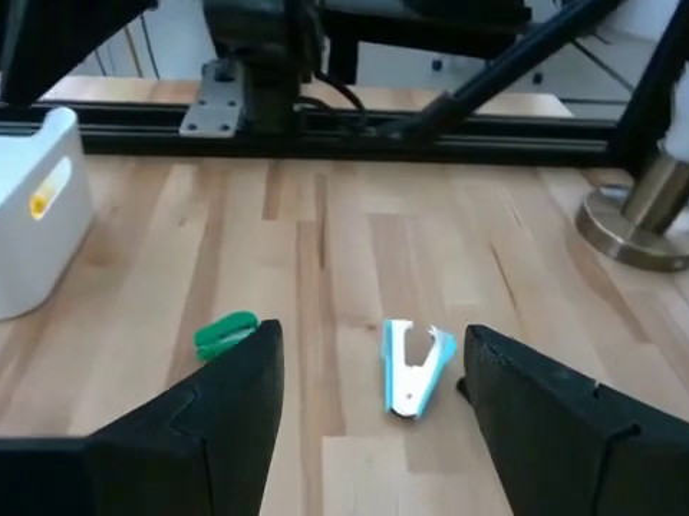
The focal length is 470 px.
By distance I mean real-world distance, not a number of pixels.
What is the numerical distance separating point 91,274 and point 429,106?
0.325m

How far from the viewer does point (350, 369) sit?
27.6 centimetres

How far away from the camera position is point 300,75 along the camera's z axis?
404 millimetres

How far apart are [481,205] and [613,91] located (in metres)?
2.876

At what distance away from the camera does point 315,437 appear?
0.243 metres

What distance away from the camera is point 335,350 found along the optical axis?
285 millimetres

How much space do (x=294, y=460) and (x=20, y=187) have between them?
0.218m

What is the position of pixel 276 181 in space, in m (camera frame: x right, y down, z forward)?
(-0.062, -0.069, 0.417)

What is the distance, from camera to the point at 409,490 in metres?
0.227

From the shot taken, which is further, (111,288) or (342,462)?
(111,288)

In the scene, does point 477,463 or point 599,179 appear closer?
point 477,463

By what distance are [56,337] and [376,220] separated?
9.56 inches

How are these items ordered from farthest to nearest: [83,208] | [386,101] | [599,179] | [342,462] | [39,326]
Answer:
[386,101], [599,179], [83,208], [39,326], [342,462]

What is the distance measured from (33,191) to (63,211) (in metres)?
0.037

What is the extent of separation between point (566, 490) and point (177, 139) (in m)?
0.427

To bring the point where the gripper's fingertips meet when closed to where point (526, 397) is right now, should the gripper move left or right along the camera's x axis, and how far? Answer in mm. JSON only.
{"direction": "right", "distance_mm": 23}

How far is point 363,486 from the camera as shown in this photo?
227mm

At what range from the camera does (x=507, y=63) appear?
40.5 centimetres

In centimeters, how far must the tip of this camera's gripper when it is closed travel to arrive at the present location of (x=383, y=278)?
22.7

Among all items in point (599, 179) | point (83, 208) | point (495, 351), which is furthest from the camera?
point (599, 179)

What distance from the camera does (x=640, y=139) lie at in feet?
1.474

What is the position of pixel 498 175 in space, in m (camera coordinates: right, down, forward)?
(0.148, -0.079, 0.449)

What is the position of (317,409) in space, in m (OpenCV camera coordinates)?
(-0.015, 0.083, 0.255)

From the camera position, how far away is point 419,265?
0.347m

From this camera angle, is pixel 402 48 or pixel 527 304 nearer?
pixel 527 304

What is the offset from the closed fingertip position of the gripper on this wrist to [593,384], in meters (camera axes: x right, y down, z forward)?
(0.032, 0.000, -0.035)

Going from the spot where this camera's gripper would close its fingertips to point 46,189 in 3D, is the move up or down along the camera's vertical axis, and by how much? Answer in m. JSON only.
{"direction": "up", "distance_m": 0.064}
